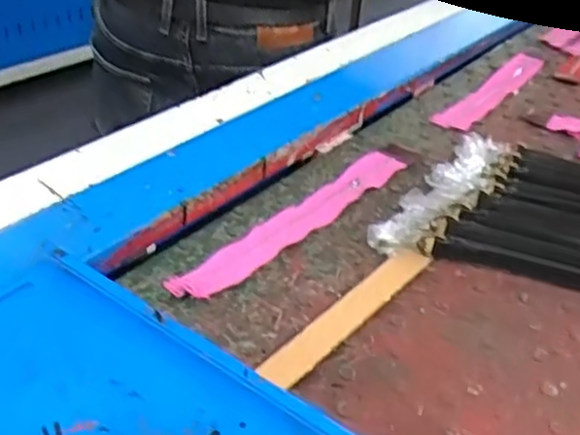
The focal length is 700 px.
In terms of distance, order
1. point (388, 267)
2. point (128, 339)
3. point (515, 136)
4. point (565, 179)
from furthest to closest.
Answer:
1. point (515, 136)
2. point (565, 179)
3. point (388, 267)
4. point (128, 339)

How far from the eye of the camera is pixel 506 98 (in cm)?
81.0

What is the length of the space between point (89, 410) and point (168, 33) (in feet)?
2.239

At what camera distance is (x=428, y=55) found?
85.4 cm

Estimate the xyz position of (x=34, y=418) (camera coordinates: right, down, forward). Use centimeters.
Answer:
(-13.0, 10.2, 35.6)

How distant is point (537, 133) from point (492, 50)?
0.241m

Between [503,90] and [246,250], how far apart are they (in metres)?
0.457

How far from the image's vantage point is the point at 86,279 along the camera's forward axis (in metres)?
0.440

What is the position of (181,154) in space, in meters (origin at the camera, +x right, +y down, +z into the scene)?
(-0.094, -0.054, 0.606)

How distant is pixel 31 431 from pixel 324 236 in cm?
26.7

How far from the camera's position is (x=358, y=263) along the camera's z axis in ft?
1.701

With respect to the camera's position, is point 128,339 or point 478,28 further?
point 478,28

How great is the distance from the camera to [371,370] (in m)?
0.430

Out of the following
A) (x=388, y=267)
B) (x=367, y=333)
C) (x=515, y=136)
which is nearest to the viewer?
(x=367, y=333)

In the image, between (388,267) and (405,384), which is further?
(388,267)

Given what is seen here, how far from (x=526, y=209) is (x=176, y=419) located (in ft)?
1.152

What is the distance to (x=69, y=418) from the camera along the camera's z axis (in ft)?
1.181

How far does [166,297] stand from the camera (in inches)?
18.51

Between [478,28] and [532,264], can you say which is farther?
[478,28]

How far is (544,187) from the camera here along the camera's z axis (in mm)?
607

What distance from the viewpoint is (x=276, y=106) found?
27.36 inches

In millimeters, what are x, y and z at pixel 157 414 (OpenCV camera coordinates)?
(-69, 103, 367)

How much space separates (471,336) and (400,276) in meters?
0.070
